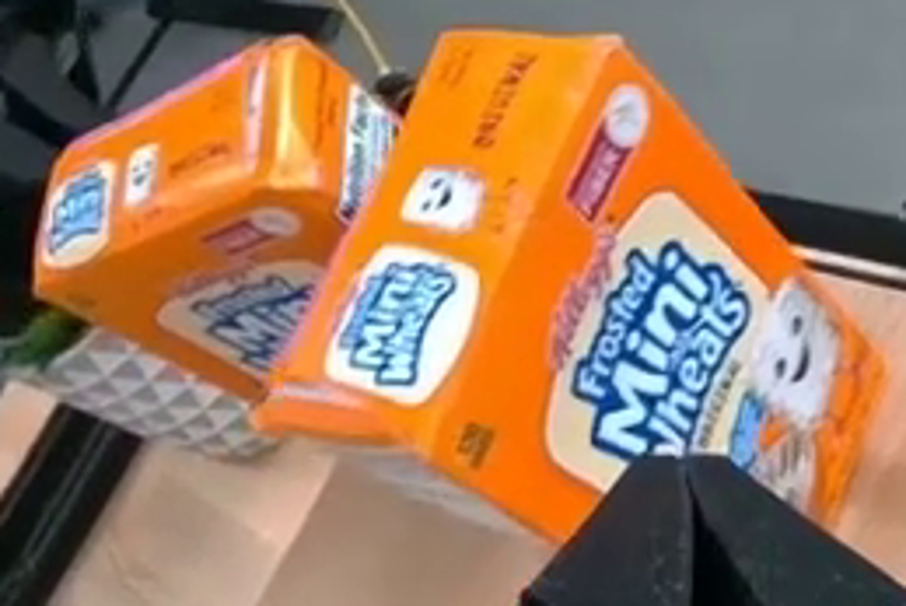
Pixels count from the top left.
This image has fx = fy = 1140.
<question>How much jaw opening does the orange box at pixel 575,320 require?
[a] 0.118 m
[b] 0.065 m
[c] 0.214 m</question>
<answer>[b]</answer>
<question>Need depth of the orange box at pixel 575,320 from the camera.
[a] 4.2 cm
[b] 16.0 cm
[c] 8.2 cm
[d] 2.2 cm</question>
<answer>[b]</answer>
